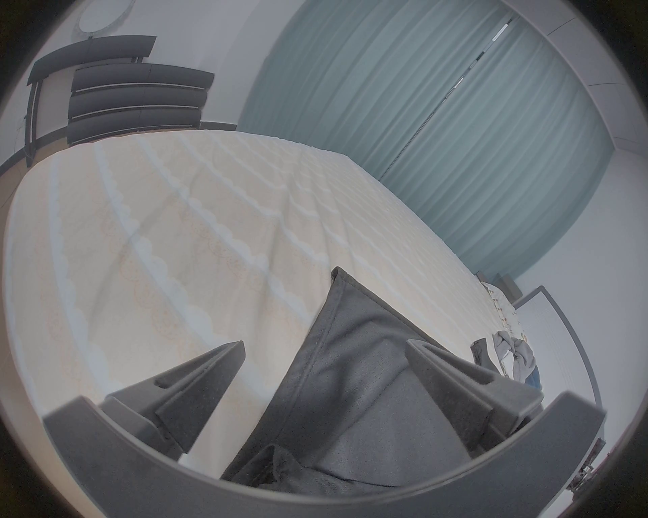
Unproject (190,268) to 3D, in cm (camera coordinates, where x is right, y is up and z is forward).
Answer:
(-11.3, -0.7, 12.6)

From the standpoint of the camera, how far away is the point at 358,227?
1.177 ft

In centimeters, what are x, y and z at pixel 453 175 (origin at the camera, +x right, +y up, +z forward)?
(100.0, 65.2, 108.7)

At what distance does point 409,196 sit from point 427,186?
0.165 m

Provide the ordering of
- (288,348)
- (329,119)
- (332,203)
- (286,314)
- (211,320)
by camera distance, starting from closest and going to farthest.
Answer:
(211,320) → (288,348) → (286,314) → (332,203) → (329,119)

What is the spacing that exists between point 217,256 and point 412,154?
1483 mm

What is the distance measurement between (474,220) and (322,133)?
4.877 ft

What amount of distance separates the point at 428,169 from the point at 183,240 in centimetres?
153.0

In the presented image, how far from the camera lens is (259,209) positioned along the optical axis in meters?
0.225

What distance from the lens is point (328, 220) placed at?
1.007 ft

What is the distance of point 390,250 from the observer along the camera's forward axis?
380mm

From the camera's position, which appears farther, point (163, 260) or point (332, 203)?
point (332, 203)

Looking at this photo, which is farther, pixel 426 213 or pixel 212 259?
pixel 426 213

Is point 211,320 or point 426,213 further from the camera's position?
point 426,213

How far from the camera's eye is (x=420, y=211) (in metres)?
1.319

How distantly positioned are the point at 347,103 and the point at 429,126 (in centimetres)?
65.8

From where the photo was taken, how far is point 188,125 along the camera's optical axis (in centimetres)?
107.8

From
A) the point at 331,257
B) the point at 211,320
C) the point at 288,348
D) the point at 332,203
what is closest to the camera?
the point at 211,320

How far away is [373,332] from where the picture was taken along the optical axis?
0.182 m

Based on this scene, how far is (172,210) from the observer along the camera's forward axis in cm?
14.7

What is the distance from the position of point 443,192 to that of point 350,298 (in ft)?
4.792

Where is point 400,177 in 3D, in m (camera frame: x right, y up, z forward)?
(0.606, 0.651, 1.247)

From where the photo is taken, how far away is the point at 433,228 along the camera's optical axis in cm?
134.1
